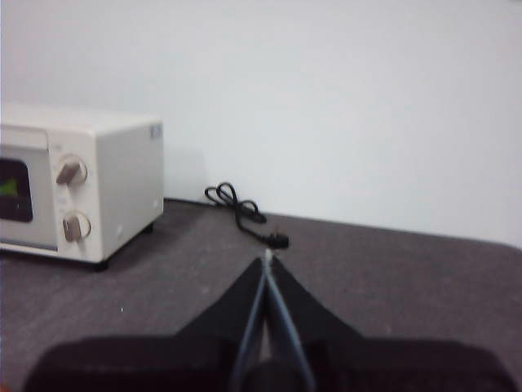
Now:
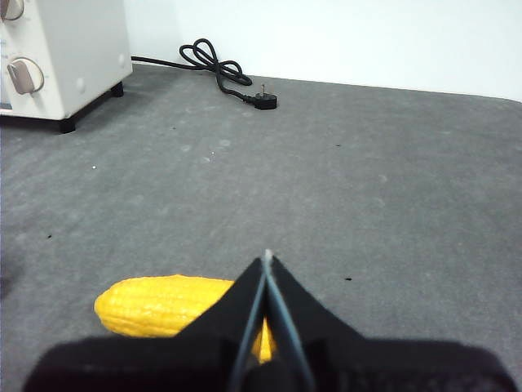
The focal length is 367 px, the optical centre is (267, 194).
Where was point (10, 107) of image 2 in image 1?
[56, 249]
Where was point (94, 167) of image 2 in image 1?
[121, 310]
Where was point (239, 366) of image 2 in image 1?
on the gripper
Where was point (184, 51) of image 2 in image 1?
[209, 191]
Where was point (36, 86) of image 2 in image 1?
[82, 235]
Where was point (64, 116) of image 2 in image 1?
[102, 259]
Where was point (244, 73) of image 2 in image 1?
[259, 211]
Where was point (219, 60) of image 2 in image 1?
[239, 201]
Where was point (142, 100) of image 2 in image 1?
[168, 237]
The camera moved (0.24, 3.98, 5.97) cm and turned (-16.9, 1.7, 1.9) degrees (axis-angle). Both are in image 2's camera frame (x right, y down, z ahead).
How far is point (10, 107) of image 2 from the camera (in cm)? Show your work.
Match in image 1: (56, 249)
Lens distortion: small
Corrected for the turn = (56, 249) rotated by (16.9, -1.7, -1.9) degrees = (42, 147)
Parallax in y = 147 − 107 = 40 px
Pixels from centre = 147 − 194 = -47 px
Depth = (focal length × move down − pixels from centre × move ahead) ÷ parallax = (367 × 3.98 − (-47) × 5.97) ÷ 40 = (1460.66 − (-280.59)) ÷ 40 = 1741.25 ÷ 40 = 43.5 cm
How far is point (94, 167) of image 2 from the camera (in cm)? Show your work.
Match in image 1: (121, 310)
Lens distortion: small
Corrected for the turn = (121, 310) rotated by (16.9, -1.7, -1.9) degrees = (118, 203)
Parallax in y = 203 − 167 = 36 px
Pixels from centre = 203 − 194 = 9 px
Depth = (focal length × move down − pixels from centre × move ahead) ÷ parallax = (367 × 3.98 − 9 × 5.97) ÷ 36 = (1460.66 − 53.73) ÷ 36 = 1406.93 ÷ 36 = 39.1 cm
